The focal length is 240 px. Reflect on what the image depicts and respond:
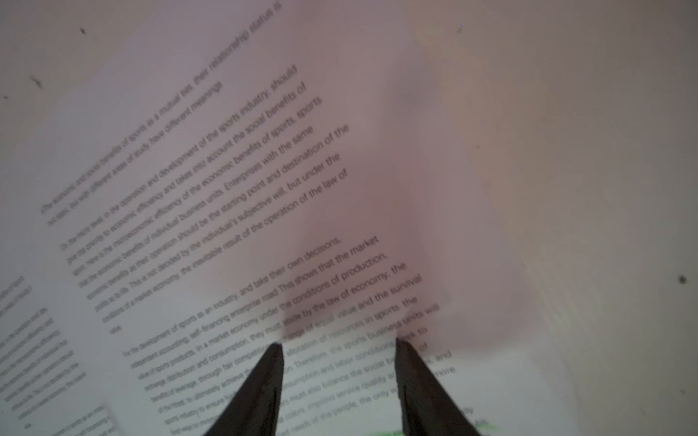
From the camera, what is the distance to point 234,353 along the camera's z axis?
0.371 feet

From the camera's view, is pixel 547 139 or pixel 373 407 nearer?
pixel 547 139

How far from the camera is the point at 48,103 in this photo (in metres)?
0.108

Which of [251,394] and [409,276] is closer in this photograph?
[251,394]

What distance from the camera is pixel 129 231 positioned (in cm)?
11.2

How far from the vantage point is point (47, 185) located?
115 millimetres

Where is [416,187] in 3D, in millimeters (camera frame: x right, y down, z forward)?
(29, -10, 88)

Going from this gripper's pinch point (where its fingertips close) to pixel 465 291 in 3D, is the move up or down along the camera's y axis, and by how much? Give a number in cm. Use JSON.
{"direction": "up", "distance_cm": 2.4}

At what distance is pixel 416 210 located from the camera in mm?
89

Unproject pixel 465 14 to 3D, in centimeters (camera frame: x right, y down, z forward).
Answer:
(4.0, -6.0, 7.7)

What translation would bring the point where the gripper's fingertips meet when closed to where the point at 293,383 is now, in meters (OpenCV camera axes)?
(-0.018, 0.020, 0.016)

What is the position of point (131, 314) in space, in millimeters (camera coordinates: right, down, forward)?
(-100, 45, 120)

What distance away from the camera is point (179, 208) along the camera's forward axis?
106mm

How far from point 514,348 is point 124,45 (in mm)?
188

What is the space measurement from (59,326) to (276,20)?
17.8 cm

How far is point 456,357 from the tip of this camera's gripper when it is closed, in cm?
4.8

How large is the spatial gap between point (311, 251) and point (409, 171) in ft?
0.155

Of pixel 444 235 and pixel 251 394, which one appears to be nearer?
pixel 251 394

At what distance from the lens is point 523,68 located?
76 mm

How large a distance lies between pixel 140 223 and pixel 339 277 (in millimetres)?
92

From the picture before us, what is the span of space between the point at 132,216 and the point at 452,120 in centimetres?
13.7

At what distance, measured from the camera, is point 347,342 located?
103 millimetres

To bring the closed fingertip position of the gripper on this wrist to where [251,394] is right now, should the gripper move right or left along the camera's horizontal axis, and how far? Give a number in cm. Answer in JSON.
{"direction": "left", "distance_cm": 2.3}

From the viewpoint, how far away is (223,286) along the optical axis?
0.108 metres

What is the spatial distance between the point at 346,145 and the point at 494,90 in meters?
0.051
